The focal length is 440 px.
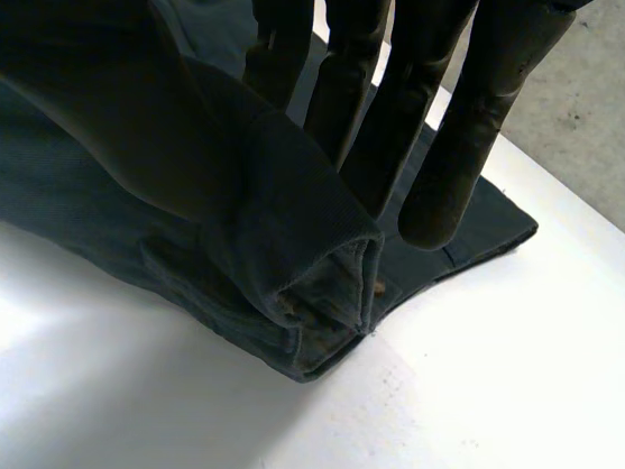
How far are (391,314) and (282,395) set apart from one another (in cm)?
9.2

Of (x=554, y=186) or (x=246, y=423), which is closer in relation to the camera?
(x=246, y=423)

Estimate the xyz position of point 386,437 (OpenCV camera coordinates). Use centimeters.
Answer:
(3.2, 8.9, 19.4)

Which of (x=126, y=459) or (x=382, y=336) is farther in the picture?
(x=382, y=336)

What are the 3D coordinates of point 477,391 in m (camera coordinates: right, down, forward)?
(0.089, 0.085, 0.243)

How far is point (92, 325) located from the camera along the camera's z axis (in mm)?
167

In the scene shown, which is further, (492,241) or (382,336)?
(492,241)

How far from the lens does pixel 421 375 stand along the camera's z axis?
229mm

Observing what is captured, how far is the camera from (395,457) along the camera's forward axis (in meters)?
0.189

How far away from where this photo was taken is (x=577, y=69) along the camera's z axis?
61.0 centimetres

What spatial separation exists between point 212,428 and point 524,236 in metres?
0.325

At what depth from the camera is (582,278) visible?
0.424m

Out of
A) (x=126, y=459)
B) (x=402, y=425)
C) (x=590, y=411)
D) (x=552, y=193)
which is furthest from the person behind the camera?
(x=552, y=193)

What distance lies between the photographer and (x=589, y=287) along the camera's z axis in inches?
16.39

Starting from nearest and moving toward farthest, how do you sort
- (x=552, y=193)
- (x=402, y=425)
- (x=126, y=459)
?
(x=126, y=459)
(x=402, y=425)
(x=552, y=193)

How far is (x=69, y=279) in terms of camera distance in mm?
175

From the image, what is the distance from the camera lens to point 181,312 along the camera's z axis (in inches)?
7.30

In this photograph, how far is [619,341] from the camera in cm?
36.8

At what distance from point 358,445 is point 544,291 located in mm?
248

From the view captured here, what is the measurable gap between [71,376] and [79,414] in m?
0.014

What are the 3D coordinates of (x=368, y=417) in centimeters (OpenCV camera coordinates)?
(2.5, 8.1, 19.6)

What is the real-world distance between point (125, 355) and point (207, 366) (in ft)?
0.104

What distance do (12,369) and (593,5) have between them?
0.721 meters
